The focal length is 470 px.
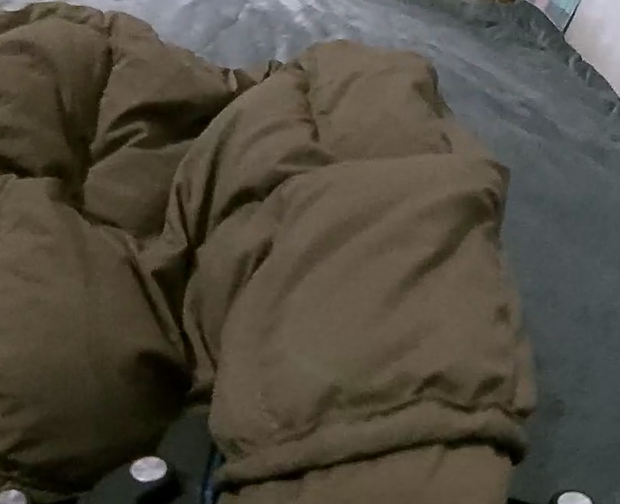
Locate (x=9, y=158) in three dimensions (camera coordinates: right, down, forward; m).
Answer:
(-0.089, -0.028, 0.118)

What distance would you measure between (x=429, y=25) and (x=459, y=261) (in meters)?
1.18

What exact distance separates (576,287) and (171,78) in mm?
347

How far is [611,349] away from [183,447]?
13.28 inches

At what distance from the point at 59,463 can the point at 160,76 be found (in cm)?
13.2

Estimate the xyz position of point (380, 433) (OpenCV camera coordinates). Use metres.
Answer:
(0.010, 0.026, 0.065)

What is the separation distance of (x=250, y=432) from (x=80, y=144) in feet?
0.38

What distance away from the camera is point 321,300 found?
85mm

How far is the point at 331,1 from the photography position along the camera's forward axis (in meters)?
1.03

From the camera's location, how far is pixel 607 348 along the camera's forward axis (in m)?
0.30

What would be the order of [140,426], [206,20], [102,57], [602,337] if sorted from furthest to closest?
[206,20] → [602,337] → [102,57] → [140,426]

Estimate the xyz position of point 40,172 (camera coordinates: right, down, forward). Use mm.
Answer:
(-82, -25, 126)

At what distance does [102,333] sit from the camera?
101 millimetres

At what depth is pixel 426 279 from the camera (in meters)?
0.08

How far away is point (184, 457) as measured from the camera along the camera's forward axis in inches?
3.14

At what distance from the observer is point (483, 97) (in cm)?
69.6

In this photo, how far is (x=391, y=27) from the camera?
939mm

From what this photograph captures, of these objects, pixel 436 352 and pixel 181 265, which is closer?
pixel 436 352

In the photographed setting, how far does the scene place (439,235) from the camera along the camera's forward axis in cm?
8.7

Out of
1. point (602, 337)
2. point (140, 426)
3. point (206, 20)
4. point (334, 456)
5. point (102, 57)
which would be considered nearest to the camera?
point (334, 456)

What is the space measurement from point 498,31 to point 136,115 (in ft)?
4.77

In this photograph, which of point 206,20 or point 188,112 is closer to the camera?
point 188,112

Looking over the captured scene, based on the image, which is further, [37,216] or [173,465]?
[37,216]
